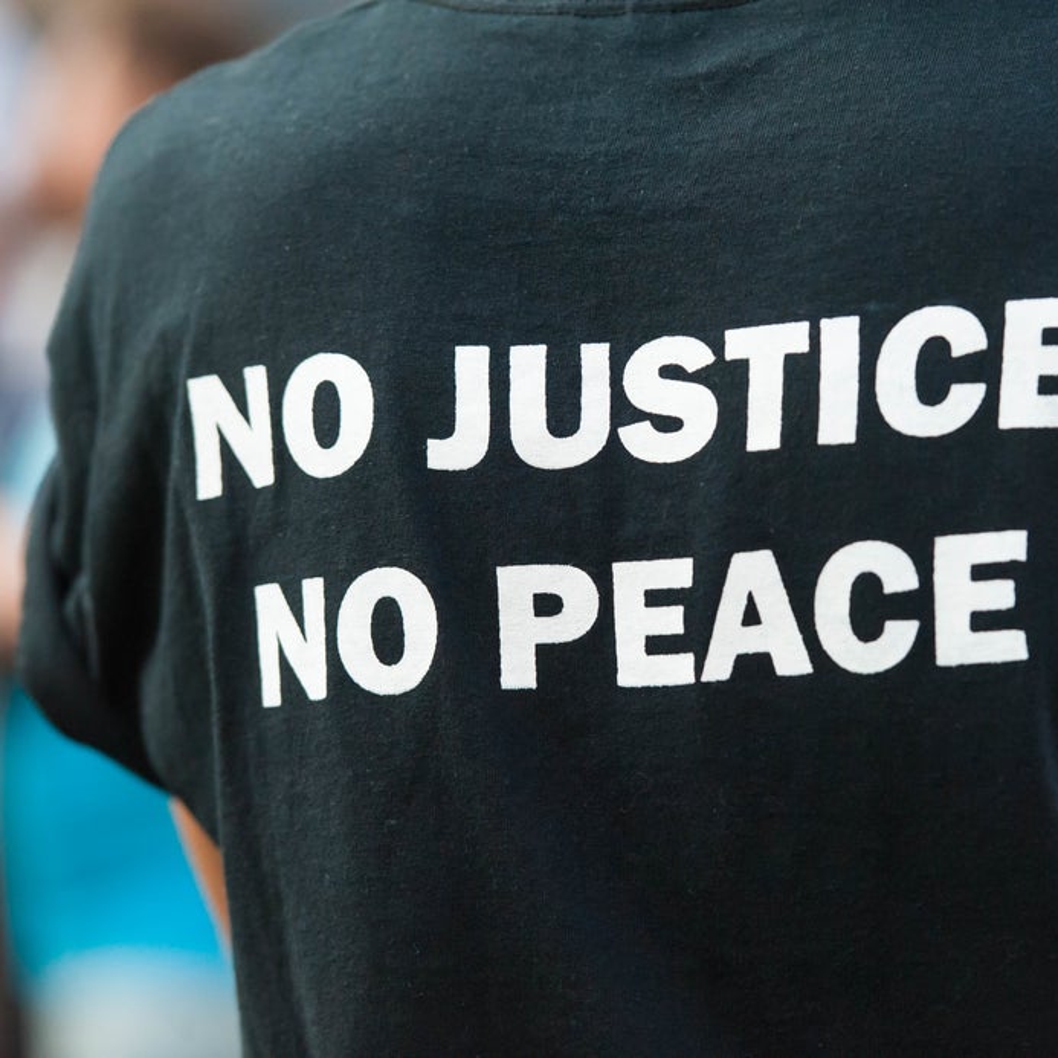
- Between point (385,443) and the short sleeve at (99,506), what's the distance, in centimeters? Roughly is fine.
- 13 cm.
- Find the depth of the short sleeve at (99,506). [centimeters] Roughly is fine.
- 78 cm.
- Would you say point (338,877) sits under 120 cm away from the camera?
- Yes.
